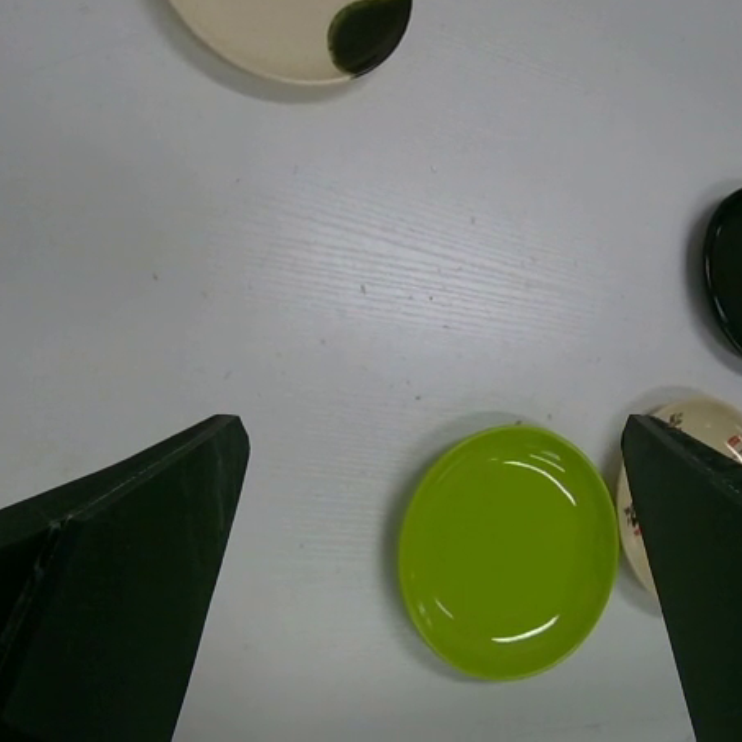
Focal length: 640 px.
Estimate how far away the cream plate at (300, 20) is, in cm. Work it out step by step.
Actual size: about 13.1 cm
Opposite edges: (184, 19), (408, 19)
Size in pixels = 408 - 184 = 224 px
Depth = focal length * actual size / size in pixels = 640 * 13.1 / 224 = 37.4 cm
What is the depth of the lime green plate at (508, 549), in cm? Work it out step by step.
Actual size: about 15.0 cm
Opposite edges: (509, 426), (509, 678)
Size in pixels = 678 - 426 = 252 px
Depth = focal length * actual size / size in pixels = 640 * 15.0 / 252 = 38.1 cm
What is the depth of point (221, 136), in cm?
35.6
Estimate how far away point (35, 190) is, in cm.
31.7
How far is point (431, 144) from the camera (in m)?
0.41
